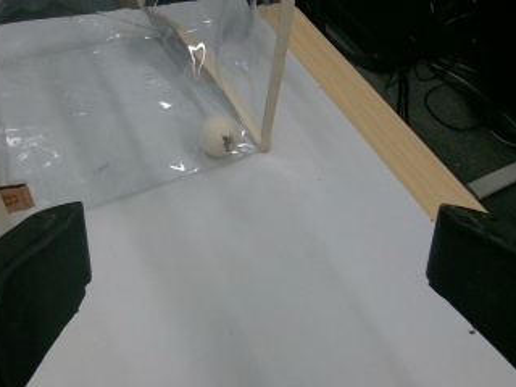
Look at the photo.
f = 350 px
(1) If the small brown tag at <16, 195> were spun around to face directly toward the cream ping-pong ball, which side of the picture would it be facing, right or left?
Solution: right
(2) Reading the photo row by row from the bottom, which of the cream ping-pong ball or the small brown tag at <16, 195> would you reach first?
Solution: the small brown tag
(3) The arm nudges the small brown tag at <16, 195> directly toward the cream ping-pong ball. In which image direction does the small brown tag at <16, 195> move, left or right?
Solution: right
(4) Reading the photo as a north-up map, which of the small brown tag at <16, 195> or the cream ping-pong ball would you reach first when walking in from its southern edge?
Solution: the small brown tag
